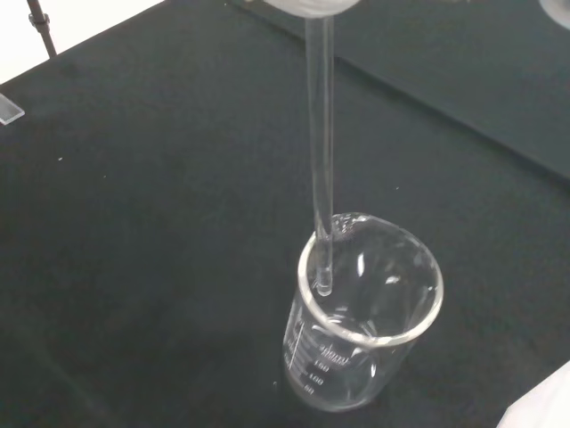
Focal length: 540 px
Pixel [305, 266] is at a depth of 10 inches.
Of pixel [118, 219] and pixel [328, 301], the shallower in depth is pixel [328, 301].
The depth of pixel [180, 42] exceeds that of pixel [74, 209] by 5 inches.
